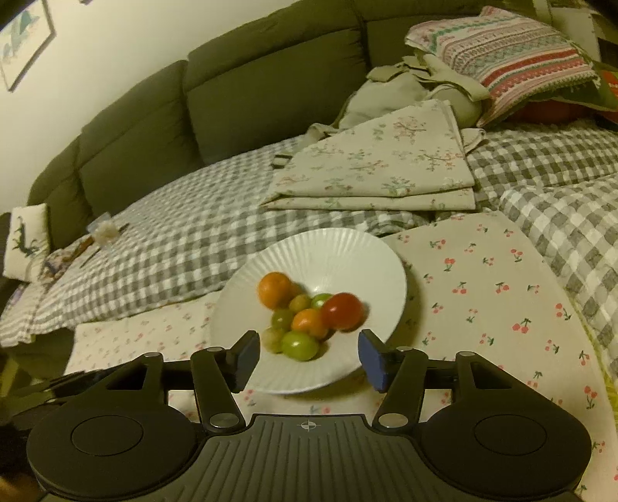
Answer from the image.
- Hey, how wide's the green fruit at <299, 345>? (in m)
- Around 0.035 meters.
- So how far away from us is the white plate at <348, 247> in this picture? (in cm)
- Around 32.9 centimeters.
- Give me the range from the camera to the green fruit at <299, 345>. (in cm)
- Around 24.8 centimeters.
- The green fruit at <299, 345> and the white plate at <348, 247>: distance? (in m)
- Around 0.133 meters.
